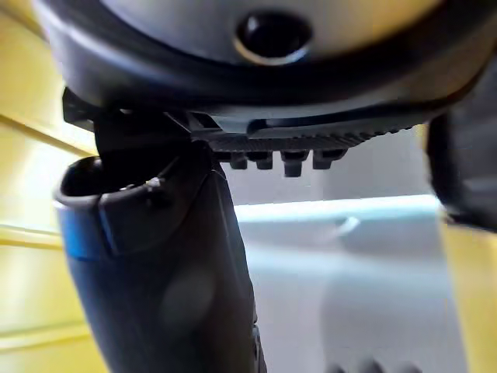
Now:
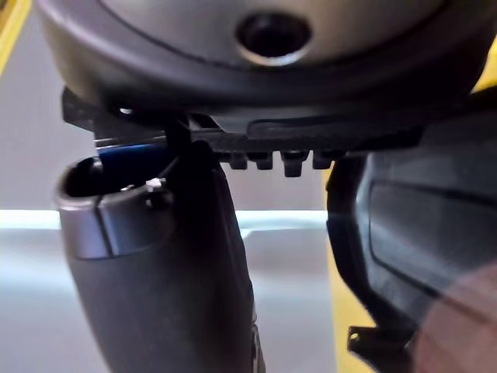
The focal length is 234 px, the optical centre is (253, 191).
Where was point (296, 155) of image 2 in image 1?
on the gripper
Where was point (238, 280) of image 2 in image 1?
on the gripper
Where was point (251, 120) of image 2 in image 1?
on the gripper
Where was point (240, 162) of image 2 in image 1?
on the gripper
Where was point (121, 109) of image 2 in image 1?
on the gripper
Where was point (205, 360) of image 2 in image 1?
on the gripper
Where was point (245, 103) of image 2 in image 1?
on the gripper
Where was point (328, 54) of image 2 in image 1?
on the gripper
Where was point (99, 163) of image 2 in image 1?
on the gripper
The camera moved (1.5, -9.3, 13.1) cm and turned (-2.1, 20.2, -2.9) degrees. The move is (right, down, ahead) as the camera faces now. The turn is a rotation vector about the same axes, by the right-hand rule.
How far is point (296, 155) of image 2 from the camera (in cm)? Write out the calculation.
Match in image 1: it moves with the camera, so can't triangulate
Estimated depth: about 10.3 cm
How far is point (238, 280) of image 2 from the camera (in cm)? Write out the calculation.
Match in image 1: it moves with the camera, so can't triangulate
Estimated depth: about 7.7 cm
